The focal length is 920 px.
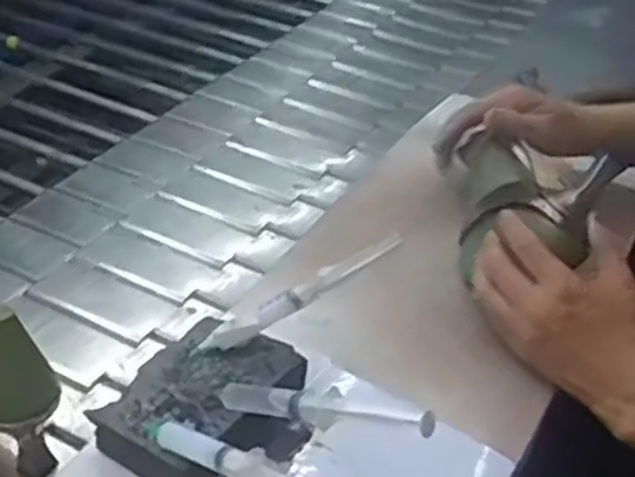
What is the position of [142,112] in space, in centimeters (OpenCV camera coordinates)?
(-20.9, -15.0, 110.3)

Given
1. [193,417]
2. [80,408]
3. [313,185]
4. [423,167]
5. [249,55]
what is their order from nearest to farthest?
[193,417] < [80,408] < [423,167] < [313,185] < [249,55]

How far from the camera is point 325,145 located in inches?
42.51

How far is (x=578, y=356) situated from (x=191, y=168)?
50.0 cm

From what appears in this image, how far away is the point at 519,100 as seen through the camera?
0.791m

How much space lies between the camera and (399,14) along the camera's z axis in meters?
1.425

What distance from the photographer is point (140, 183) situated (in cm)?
97.2

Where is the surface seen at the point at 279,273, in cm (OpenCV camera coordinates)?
(-3.3, 3.0, 79.3)

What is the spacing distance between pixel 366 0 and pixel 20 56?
533 millimetres

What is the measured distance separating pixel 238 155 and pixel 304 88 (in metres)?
0.200

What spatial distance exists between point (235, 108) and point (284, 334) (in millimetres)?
481

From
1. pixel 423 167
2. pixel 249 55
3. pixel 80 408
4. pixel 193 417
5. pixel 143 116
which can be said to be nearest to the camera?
pixel 193 417

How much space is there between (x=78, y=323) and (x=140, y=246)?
12.5 centimetres

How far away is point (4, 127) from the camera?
105.9 cm

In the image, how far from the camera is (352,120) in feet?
3.756

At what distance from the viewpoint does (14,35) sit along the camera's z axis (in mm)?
1262

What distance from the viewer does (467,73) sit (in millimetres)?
1267

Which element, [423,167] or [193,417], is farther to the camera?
[423,167]

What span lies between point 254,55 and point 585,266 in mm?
705

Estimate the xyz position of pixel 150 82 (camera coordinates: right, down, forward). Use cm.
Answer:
(-21.1, -19.6, 117.0)

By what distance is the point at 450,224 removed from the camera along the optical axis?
812 mm

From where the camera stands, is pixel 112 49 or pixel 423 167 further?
pixel 112 49

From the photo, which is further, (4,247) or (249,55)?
(249,55)
